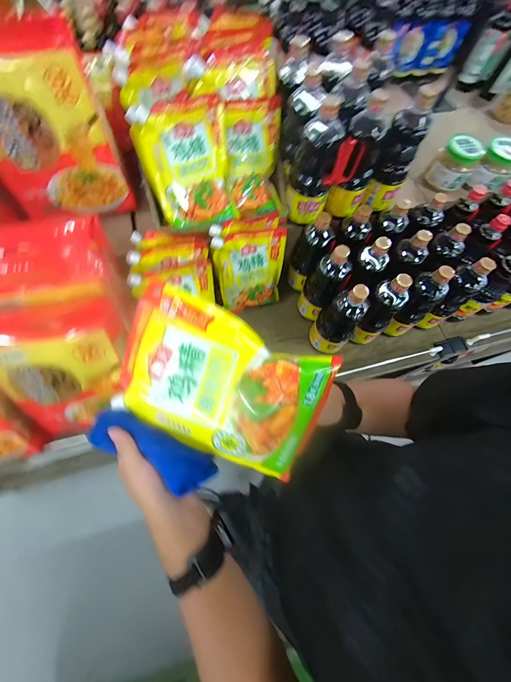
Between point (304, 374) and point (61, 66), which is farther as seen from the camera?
point (61, 66)

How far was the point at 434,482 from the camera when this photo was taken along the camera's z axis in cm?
25.4

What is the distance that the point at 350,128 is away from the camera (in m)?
0.56

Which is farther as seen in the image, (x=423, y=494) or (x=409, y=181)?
(x=409, y=181)

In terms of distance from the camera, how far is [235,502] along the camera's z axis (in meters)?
0.33

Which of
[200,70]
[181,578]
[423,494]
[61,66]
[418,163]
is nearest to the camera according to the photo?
[423,494]

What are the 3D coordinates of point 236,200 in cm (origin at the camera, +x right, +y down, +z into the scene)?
(-4.6, -34.3, 65.4)

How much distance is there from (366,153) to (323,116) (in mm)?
127

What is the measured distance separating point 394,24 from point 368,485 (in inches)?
49.12

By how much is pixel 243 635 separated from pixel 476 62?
175.5 centimetres

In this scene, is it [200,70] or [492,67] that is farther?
[492,67]

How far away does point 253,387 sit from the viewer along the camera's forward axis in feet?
1.01

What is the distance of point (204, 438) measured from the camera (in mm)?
331

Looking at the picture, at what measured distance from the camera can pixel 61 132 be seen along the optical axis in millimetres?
519

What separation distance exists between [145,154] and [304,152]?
13.62 inches

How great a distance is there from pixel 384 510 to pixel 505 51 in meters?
1.46

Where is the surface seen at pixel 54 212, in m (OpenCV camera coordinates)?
(-0.493, -0.315, 0.656)

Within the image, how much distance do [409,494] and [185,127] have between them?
2.387 ft

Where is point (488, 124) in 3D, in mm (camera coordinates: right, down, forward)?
(814, -756, 934)

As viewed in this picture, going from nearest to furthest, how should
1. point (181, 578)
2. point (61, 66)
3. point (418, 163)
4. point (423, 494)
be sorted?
1. point (423, 494)
2. point (181, 578)
3. point (61, 66)
4. point (418, 163)

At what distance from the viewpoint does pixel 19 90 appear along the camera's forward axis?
1.499 ft

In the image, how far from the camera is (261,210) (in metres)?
0.69

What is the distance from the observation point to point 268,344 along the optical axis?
83.7cm
